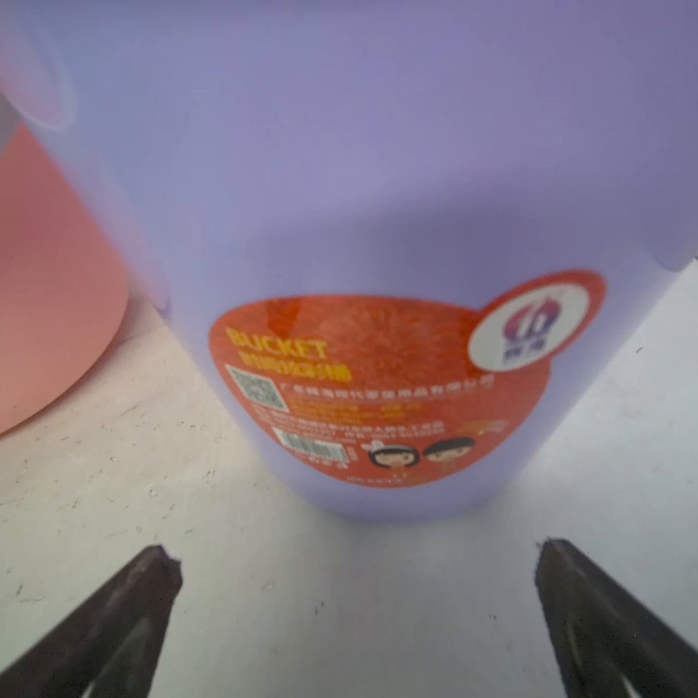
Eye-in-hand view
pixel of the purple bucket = (405, 180)
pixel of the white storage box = not visible
